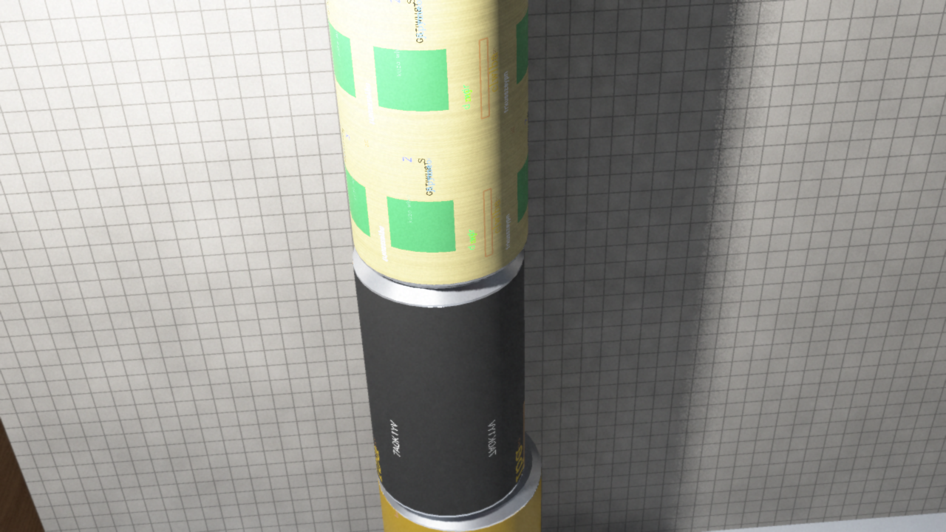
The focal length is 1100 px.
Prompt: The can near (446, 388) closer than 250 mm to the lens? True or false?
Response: false

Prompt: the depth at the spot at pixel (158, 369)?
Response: The depth of the spot at pixel (158, 369) is 541 mm.

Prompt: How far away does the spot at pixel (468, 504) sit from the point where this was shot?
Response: The spot at pixel (468, 504) has a depth from the camera of 461 mm.

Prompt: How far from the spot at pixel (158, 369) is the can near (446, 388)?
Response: distance from the can near (446, 388) to the spot at pixel (158, 369) is roughly 187 mm

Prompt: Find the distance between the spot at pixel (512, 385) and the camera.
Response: The range from the camera to the spot at pixel (512, 385) is 440 mm.

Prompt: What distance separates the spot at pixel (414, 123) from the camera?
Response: The depth of the spot at pixel (414, 123) is 354 mm.

